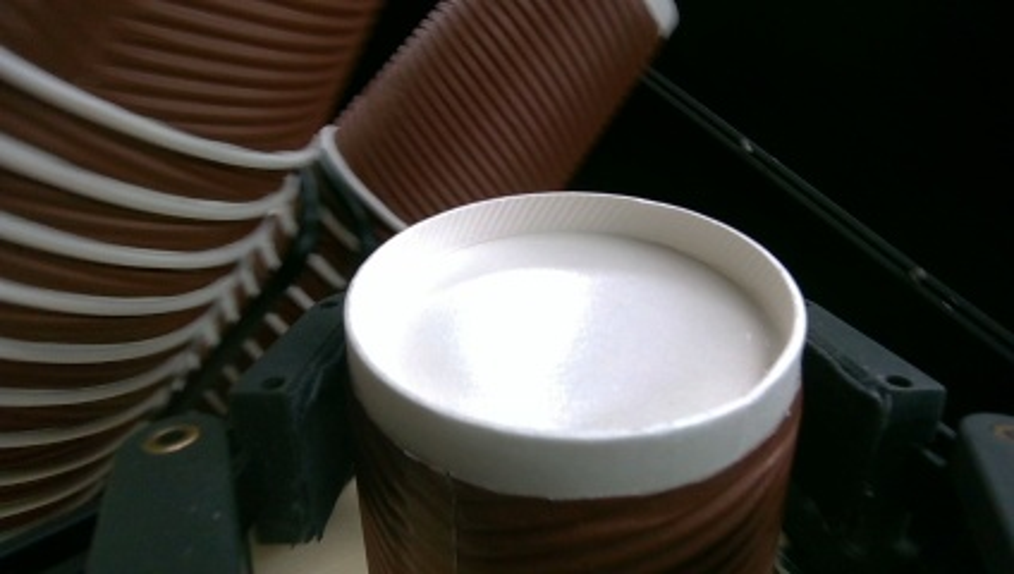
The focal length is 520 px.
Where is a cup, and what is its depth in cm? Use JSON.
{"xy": [575, 324], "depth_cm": 8.1}
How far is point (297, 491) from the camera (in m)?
0.070
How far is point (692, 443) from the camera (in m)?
0.056
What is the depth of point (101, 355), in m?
0.116
